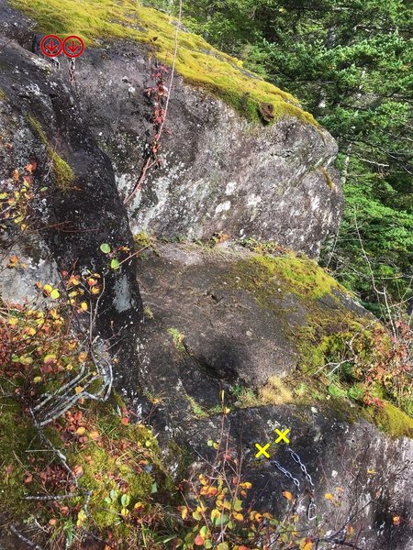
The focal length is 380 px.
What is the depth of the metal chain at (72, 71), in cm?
538.3
